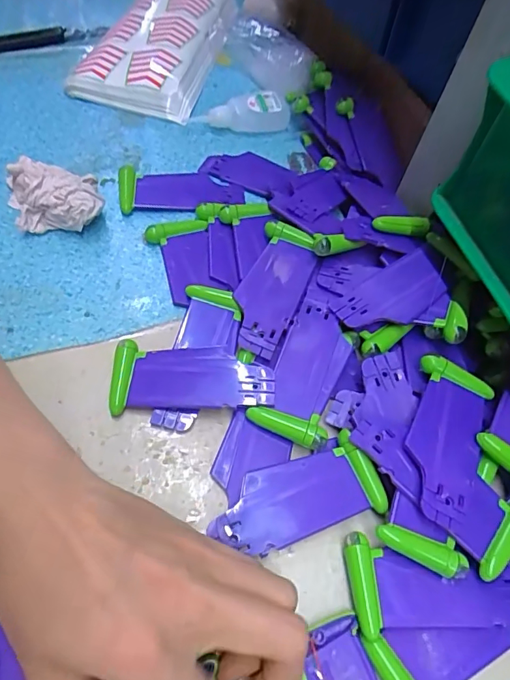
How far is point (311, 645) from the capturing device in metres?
0.20

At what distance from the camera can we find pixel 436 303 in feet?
0.90

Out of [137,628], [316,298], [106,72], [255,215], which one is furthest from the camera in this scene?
[106,72]

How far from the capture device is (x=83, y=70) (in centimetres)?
40.6

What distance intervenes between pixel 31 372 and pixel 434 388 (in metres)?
0.23

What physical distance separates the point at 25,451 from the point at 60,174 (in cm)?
19.0

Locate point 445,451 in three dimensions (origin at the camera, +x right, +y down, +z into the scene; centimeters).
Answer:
(9.6, 5.6, 23.3)

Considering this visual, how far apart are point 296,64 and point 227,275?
244 millimetres

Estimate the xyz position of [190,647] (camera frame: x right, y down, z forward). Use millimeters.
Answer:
(-23, 112, 168)

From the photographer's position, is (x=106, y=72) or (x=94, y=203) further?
(x=106, y=72)

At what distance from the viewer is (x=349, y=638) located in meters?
0.21

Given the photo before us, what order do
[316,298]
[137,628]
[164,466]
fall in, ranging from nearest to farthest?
[137,628] < [164,466] < [316,298]

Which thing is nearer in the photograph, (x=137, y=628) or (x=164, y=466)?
(x=137, y=628)

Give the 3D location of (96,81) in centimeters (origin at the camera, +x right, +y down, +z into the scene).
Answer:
(-13.2, -21.6, 38.5)

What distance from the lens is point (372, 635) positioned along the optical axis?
20.4cm

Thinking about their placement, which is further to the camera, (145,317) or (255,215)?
(255,215)

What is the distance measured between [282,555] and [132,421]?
4.13 inches

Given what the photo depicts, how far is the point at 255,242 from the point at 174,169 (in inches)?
3.91

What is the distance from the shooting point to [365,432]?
0.24 m

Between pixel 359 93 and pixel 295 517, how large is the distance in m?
0.33

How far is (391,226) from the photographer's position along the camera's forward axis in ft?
0.97

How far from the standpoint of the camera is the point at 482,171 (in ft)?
0.83

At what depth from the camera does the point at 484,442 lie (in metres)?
0.24
